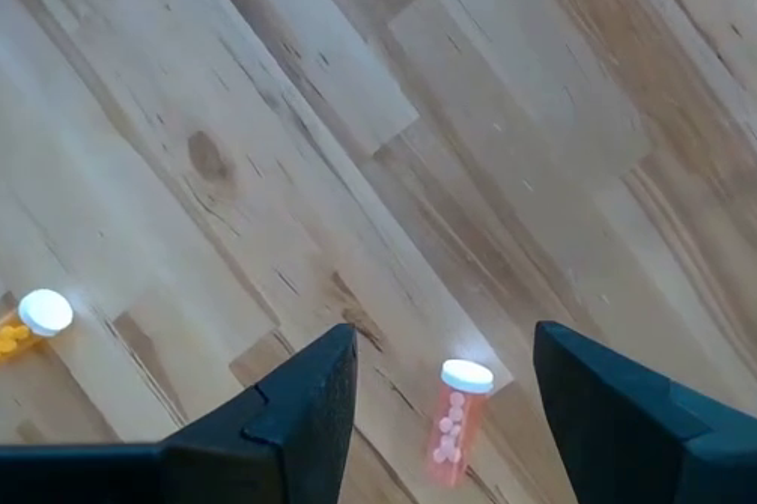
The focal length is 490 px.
Query: If you nudge a selection box from the white cap at (44, 304) to the salmon bottle at (465, 376) on this image using arrow keys, do you press left or right?
Result: Right.
Query: Would the centre of the photo get closer to the white cap at (44, 304) if the white cap at (44, 304) were nudged slightly rightward?
Result: Yes.
